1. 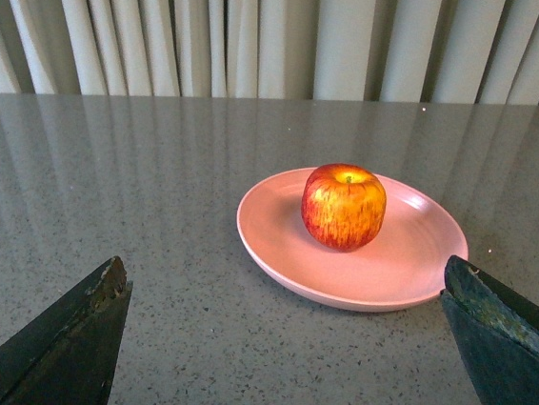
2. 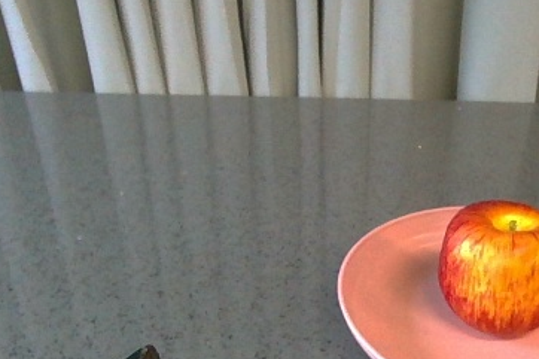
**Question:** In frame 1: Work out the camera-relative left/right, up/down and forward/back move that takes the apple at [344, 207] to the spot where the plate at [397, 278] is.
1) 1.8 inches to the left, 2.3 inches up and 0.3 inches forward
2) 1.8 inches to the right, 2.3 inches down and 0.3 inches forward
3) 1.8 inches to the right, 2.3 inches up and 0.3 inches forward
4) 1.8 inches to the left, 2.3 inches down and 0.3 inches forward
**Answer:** 2

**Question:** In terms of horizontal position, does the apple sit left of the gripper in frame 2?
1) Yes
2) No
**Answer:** 2

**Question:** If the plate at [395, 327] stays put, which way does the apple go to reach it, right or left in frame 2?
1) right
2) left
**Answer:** 2

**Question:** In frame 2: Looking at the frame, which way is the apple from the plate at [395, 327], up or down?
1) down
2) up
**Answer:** 2

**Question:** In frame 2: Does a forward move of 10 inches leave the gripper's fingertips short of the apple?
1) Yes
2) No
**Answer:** 2

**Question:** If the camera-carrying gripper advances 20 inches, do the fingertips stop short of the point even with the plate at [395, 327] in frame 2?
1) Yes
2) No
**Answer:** 2

